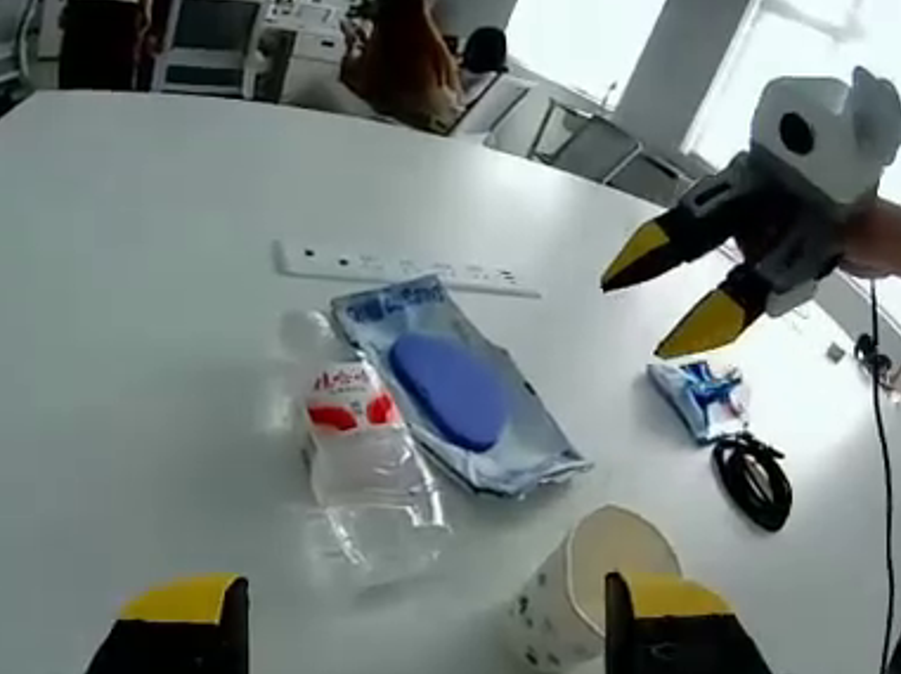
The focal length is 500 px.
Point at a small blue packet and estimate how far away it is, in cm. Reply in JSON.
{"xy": [533, 452], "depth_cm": 34.9}
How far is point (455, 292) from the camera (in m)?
0.500
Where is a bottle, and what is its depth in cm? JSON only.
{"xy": [374, 488], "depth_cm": 23.3}
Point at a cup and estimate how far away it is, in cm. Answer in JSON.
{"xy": [552, 623], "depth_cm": 19.6}
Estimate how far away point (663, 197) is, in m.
2.122
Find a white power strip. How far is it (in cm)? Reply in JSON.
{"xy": [301, 258], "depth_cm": 44.8}
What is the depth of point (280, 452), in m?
0.283
